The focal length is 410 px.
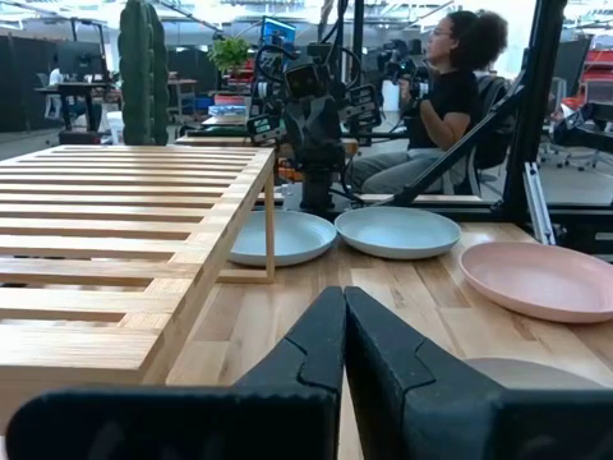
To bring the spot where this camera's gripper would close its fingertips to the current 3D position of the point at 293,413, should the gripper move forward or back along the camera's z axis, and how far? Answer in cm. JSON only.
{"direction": "back", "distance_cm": 7.5}

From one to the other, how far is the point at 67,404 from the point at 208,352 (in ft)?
1.259

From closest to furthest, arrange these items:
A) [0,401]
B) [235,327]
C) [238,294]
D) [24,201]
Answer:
[0,401] < [24,201] < [235,327] < [238,294]

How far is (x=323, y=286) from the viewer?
527 mm

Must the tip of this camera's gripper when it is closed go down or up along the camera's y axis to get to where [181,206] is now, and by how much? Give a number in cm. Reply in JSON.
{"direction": "up", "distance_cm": 3.5}

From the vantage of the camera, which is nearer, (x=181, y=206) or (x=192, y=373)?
(x=181, y=206)

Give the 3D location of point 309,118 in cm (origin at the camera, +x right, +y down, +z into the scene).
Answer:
(0.4, -15.7, 58.3)

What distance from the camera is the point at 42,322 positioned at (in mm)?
143

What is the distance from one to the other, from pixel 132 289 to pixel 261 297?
0.332 m

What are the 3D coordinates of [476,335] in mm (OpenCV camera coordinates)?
(176, 109, 425)

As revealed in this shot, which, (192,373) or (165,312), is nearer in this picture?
(165,312)

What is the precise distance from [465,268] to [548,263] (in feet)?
0.431

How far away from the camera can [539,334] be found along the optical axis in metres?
0.428

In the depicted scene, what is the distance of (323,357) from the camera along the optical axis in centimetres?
6.7

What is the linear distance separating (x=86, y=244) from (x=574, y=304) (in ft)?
1.670

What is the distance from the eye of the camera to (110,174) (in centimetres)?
35.1

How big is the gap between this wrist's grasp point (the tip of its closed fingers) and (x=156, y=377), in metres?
0.068

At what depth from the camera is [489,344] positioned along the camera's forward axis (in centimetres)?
41.0

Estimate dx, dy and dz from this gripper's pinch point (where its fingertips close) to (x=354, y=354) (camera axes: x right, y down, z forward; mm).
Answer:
(-1, 6, -23)

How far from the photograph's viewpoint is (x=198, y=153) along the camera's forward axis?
45.1 centimetres

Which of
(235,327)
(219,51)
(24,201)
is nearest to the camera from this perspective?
(24,201)

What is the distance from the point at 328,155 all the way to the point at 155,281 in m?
0.580

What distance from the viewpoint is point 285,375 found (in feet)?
0.201

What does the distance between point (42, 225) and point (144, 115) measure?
1.375ft

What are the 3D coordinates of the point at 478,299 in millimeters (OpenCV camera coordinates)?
(208, 84, 497)

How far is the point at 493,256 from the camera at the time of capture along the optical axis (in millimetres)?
576
